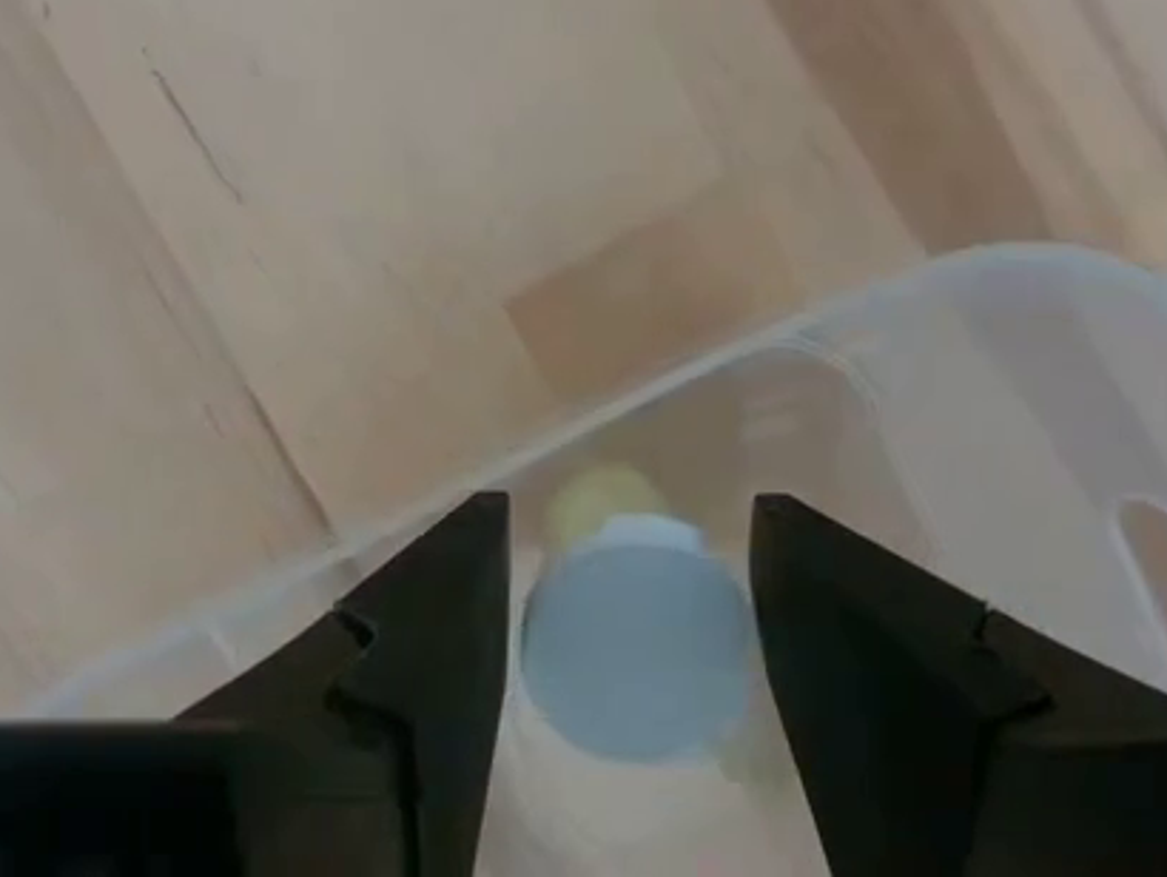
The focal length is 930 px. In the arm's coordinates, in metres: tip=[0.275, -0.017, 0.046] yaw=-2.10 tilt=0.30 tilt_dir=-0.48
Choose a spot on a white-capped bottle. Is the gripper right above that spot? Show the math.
White-capped bottle: pixel (630, 656)
Going straight down, the gripper lands at: (650, 526)
Offset right in the picture ~ -0.003 m
Offset up in the picture ~ -0.010 m
Picture right, in the arm's axes = (cos(yaw), sin(yaw)) = (cos(-2.10), sin(-2.10)) = (-0.505, -0.863)
Picture up, in the arm's axes = (-sin(yaw), cos(yaw)) = (0.863, -0.505)
Move = offset right * picture right + offset up * picture up = -0.003 * (-0.505, -0.863) + (-0.010) * (0.863, -0.505) = (-0.007, 0.008) m
New position = tip + move = (0.275, -0.017) + (-0.007, 0.008) = (0.268, -0.009) m
Length of the move = sqrt((-0.007)**2 + 0.008**2) = 0.011 m
Lined up (within 0.02 m)? 0.011 < 0.02, so yes
